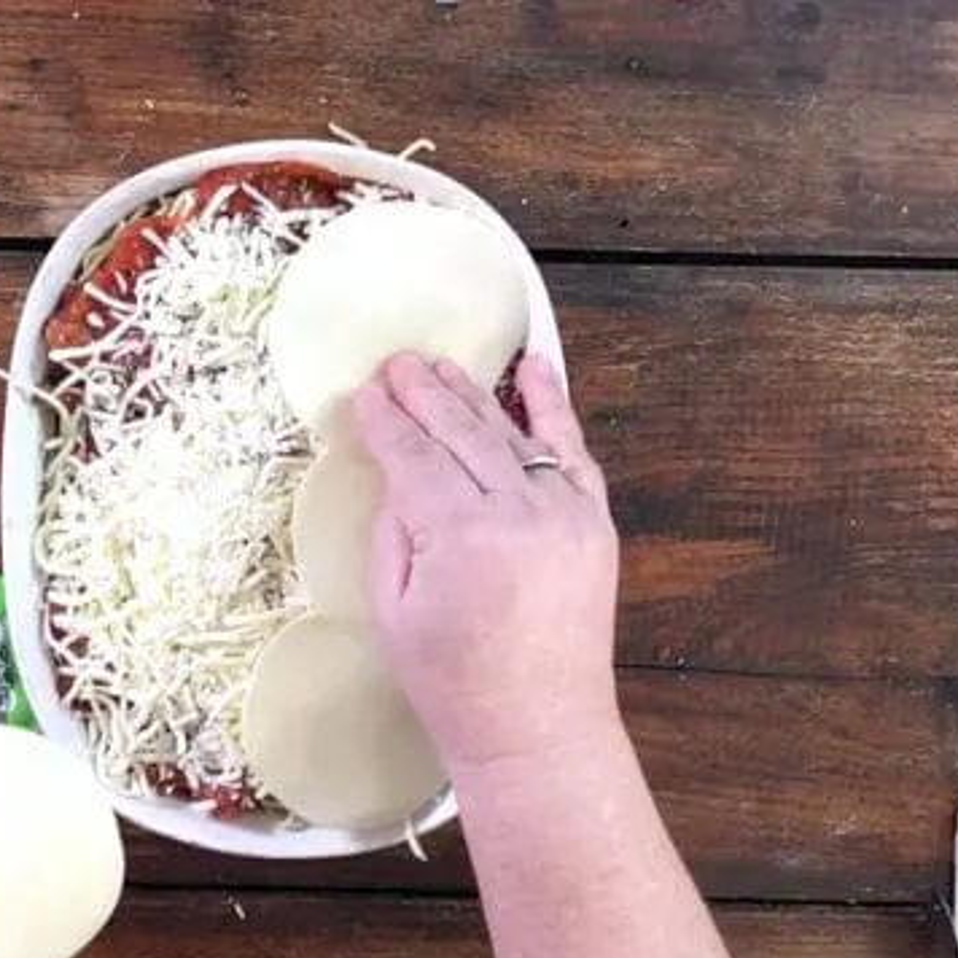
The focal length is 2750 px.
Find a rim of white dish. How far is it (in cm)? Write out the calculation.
Location: (33, 458)
Endpoints: (152, 830), (243, 146)
Apparent size = sqrt((243 - 152)**2 + (830 - 146)**2) = 690 px
Physical size ~ 28.1 cm
Distance from the camera = focal length * physical size / apparent size = 2750 * 28.1 / 690 = 112.0 cm
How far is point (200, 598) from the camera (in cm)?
109.2
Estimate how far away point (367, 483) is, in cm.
106.9
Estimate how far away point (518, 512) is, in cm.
100.1
